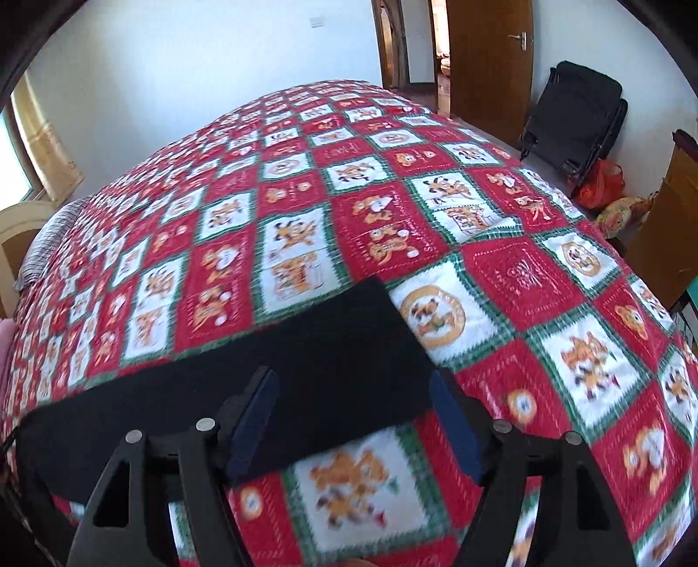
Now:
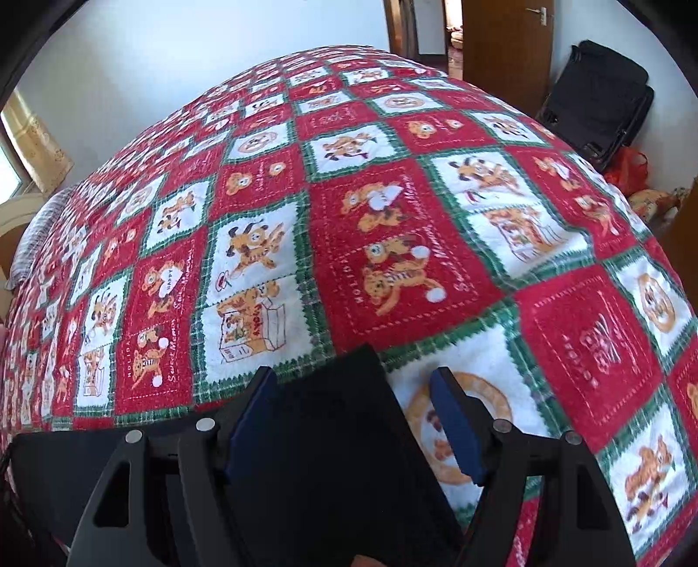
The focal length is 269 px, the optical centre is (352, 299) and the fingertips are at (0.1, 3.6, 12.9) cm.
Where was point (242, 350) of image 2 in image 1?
[293, 292]
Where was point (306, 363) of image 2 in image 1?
[336, 292]
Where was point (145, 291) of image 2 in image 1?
[204, 266]
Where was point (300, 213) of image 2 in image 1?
[326, 214]
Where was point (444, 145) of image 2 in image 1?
[420, 170]
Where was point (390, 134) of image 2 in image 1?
[383, 164]
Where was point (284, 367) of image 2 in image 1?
[322, 297]
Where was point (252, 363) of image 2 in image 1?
[300, 298]
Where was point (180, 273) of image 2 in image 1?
[236, 252]
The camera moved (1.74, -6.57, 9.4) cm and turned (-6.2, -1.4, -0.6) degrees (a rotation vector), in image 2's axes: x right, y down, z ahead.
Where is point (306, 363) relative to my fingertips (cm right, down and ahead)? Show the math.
Match in image 1: (336, 292)
Lens distortion: small
Corrected for the turn = (336, 292) rotated by (6.2, 1.4, 0.6) degrees = (343, 263)
Disparity in y = 263 - 363 = -100 px
Pixels from centre = 263 - 299 = -36 px
Depth = (focal length * move down - pixels from centre * move ahead) / disparity = (269 * (-6.57) - (-36) * 9.4) / (-100) = (-1767.33 - (-338.4)) / (-100) = -1428.93 / (-100) = 14.3 cm
Right of the camera = (x - centre x) * depth / focal length = (306 - 352) * 14.3 / 269 = -2.4 cm
Down from the camera = (y - centre y) * depth / focal length = (363 - 299) * 14.3 / 269 = 3.4 cm
Offset = (right, down, depth) - fingertips = (-2.4, 3.4, 14.3) - (0.1, 3.6, 12.9) = (-2.5, -0.2, 1.4) cm
Between the fingers? maybe
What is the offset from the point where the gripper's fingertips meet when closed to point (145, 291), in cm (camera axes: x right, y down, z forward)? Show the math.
Match in image 1: (204, 266)
Lens distortion: too large to triangulate
Depth: about 18.9 cm
Right of the camera: about -18.5 cm
Down from the camera: about -0.8 cm
Offset = (right, down, depth) - fingertips = (-18.5, -0.8, 18.9) - (0.1, 3.6, 12.9) = (-18.6, -4.4, 6.0) cm
Between the fingers? no
